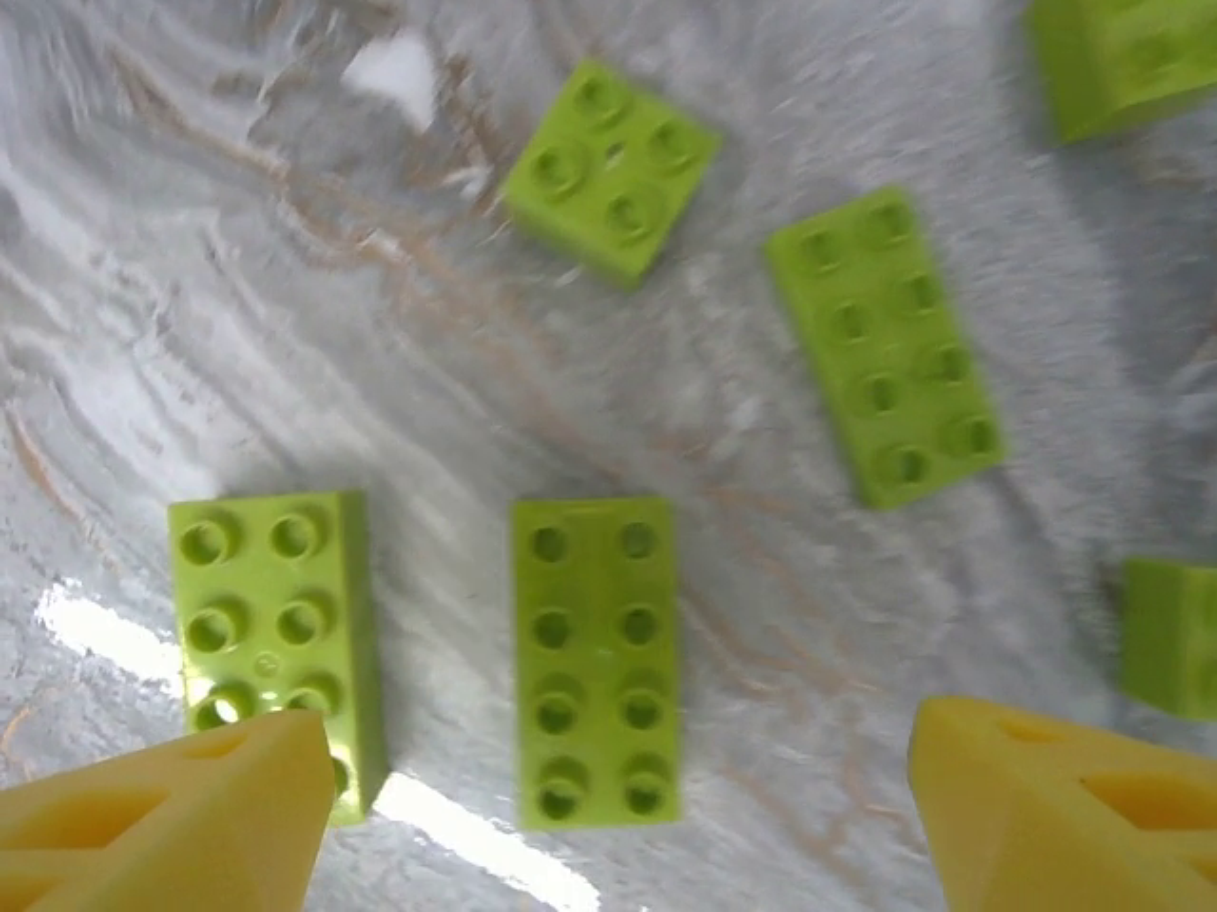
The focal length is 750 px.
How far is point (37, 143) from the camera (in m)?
0.154
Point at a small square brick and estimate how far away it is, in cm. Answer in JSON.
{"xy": [609, 171], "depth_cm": 14.2}
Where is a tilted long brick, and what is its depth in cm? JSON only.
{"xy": [887, 342], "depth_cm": 15.4}
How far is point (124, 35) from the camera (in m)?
0.155
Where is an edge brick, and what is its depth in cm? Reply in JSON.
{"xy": [1172, 637], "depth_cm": 15.5}
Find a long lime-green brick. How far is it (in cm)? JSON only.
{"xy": [596, 658], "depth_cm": 14.1}
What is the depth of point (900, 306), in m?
0.154
